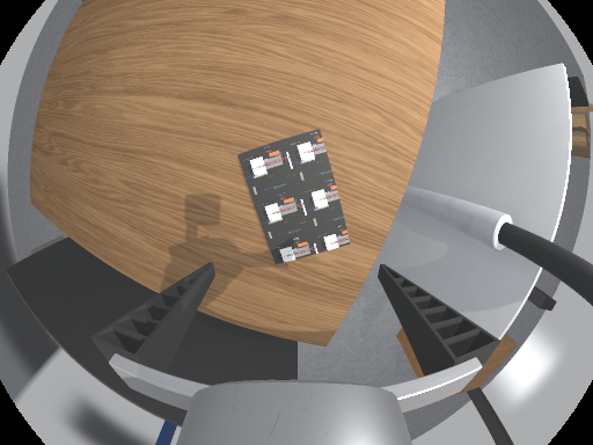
Please determine whether the spot at pixel x=265, y=158 is closer to the camera than the spot at pixel x=218, y=272. Write 1 for yes and 0 for no.

1

Please determine whether the book seen at x=295, y=196 is closer to the camera than the spot at pixel x=475, y=143. Write 1 for yes and 0 for no.

1

What distance separates the book seen at x=295, y=196 from the spot at pixel x=510, y=220? Spell it out.

five hundred two millimetres

Distance of the spot at pixel x=118, y=146 from the lens? Spell it out.

two hundred eighty-six millimetres

